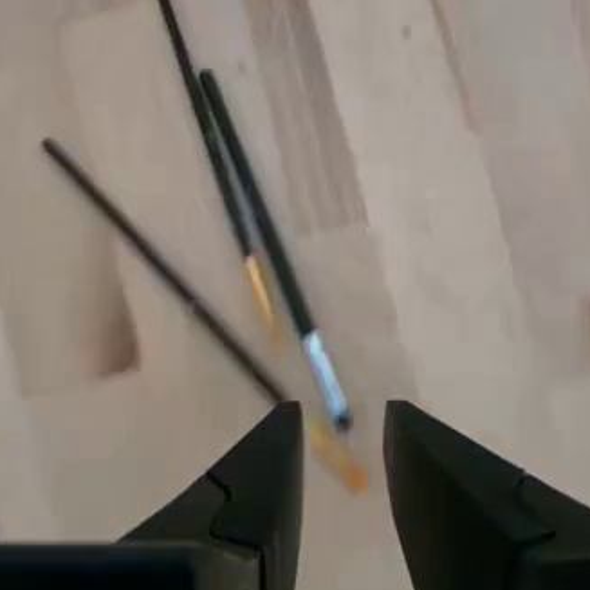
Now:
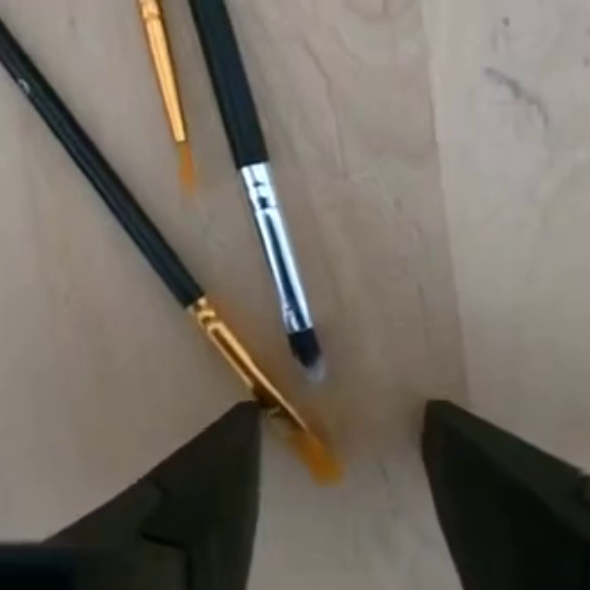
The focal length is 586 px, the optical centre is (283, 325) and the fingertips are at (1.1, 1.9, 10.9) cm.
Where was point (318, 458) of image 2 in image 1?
[353, 479]
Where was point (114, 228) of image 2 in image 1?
[239, 376]
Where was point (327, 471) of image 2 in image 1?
[358, 486]
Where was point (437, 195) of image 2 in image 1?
[399, 339]
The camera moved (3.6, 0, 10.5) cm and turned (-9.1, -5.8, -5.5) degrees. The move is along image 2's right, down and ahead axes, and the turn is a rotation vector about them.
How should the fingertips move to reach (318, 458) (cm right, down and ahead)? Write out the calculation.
Match in image 1: (353, 479)
Lens distortion: small
Corrected for the turn = (353, 479) rotated by (9.1, 5.8, 5.5) degrees = (401, 393)
Disparity in x = 401 − 318 = 83 px
Pixels from centre = 401 − 283 = 118 px
Depth = (focal length × move right − pixels from centre × move ahead) ÷ disparity = (586 × 3.6 − 118 × 10.5) ÷ 83 = (2109.6 − 1239) ÷ 83 = 870.6 ÷ 83 = 10.5 cm
Right of the camera = (x − centre x) × depth ÷ focal length = (318 − 283) × 10.5 ÷ 586 = 0.6 cm
Down from the camera = (y − centre y) × depth ÷ focal length = (458 − 325) × 10.5 ÷ 586 = 2.4 cm
From the fingertips = (right, down, depth) − fingertips = (0.6, 2.4, 10.5) − (1.1, 1.9, 10.9) = (-0.5, 0.5, -0.4) cm
Between the fingers? yes
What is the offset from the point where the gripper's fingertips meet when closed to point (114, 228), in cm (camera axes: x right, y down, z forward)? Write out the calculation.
Match in image 1: (239, 376)
Lens distortion: small
Corrected for the turn = (239, 376) rotated by (9.1, 5.8, 5.5) degrees = (298, 281)
Disparity in x = 298 − 114 = 184 px
Pixels from centre = 298 − 283 = 15 px
Depth = (focal length × move right − pixels from centre × move ahead) ÷ disparity = (586 × 3.6 − 15 × 10.5) ÷ 184 = (2109.6 − 157.5) ÷ 184 = 1952.1 ÷ 184 = 10.6 cm
Right of the camera = (x − centre x) × depth ÷ focal length = (114 − 283) × 10.6 ÷ 586 = -3.1 cm
Down from the camera = (y − centre y) × depth ÷ focal length = (228 − 325) × 10.6 ÷ 586 = -1.8 cm
From the fingertips = (right, down, depth) − fingertips = (-3.1, -1.8, 10.6) − (1.1, 1.9, 10.9) = (-4.2, -3.7, -0.3) cm
Between the fingers? no
